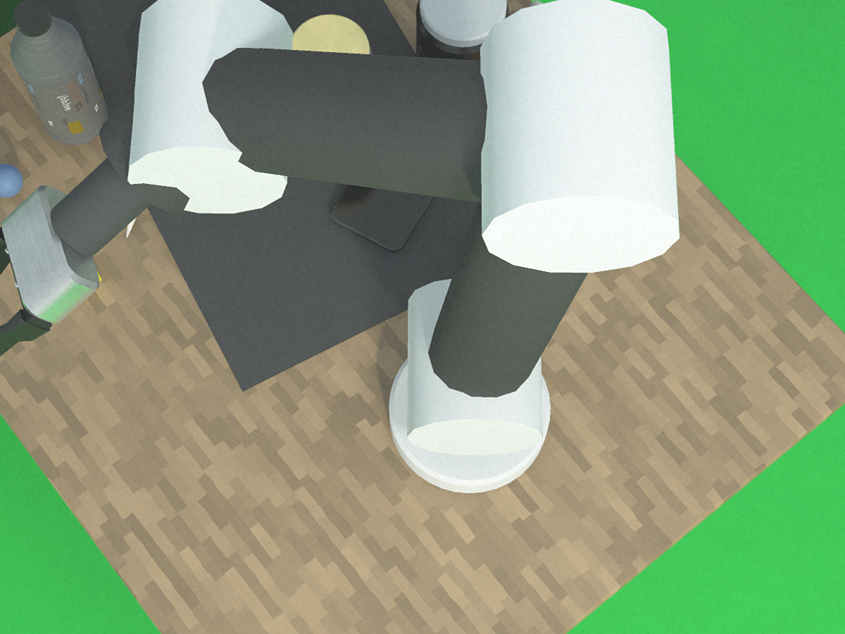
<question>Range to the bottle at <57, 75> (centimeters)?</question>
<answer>136 cm</answer>
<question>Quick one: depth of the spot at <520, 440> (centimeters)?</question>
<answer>125 cm</answer>
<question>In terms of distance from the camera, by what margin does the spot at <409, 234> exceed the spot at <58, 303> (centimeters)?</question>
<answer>34 cm</answer>
